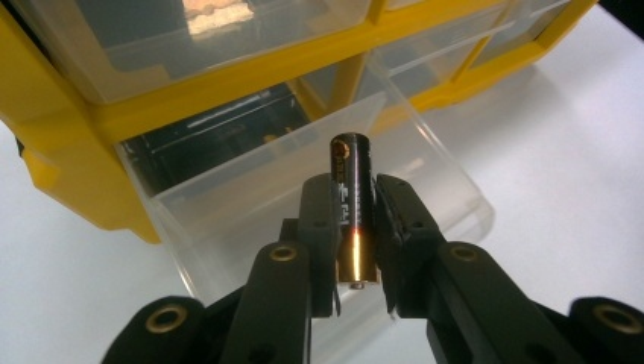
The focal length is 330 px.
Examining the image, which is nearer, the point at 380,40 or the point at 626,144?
the point at 380,40

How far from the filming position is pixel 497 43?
27.4 centimetres

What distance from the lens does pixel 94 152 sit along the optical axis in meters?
0.11

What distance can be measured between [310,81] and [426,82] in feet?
0.30

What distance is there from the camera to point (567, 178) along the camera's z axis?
285 millimetres

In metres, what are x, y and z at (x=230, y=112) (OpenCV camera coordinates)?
(-0.066, -0.050, 0.237)

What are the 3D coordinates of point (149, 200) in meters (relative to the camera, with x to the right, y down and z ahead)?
(-0.061, 0.007, 0.116)

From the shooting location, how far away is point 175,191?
122 mm

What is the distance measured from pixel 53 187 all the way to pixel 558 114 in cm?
38.5

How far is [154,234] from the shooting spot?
0.593 feet

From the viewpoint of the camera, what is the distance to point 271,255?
7.0 centimetres

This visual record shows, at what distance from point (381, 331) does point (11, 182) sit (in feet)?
0.83

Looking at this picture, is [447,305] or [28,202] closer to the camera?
[447,305]

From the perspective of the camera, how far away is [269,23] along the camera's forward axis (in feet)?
0.40

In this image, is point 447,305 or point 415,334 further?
point 415,334

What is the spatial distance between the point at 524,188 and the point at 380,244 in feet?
0.79

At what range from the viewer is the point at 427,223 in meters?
0.08
